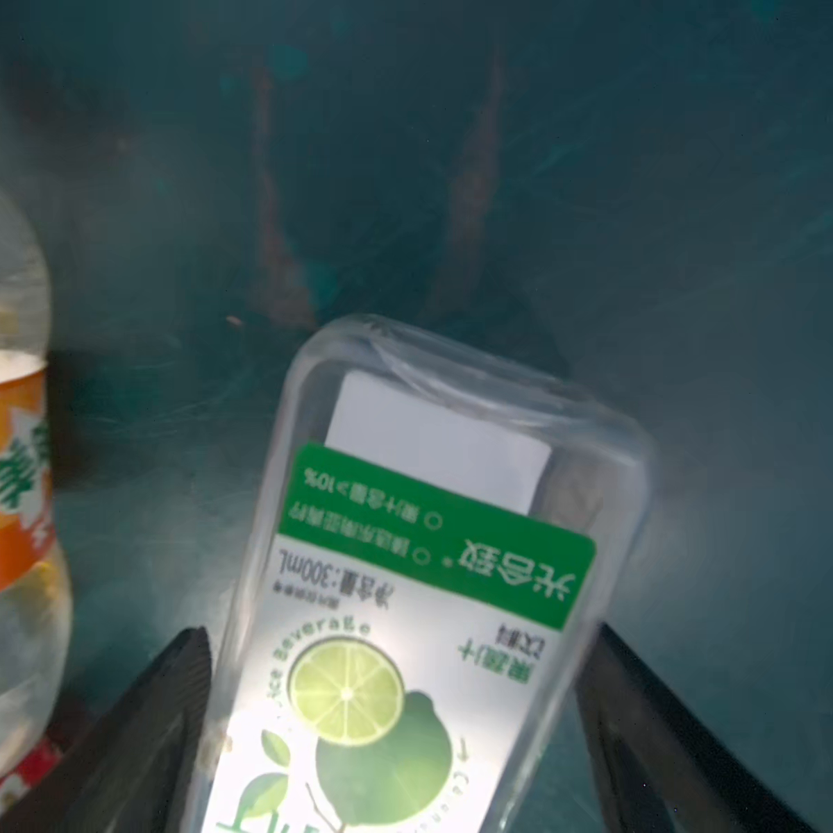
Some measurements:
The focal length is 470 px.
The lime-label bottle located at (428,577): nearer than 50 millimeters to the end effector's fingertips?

Yes

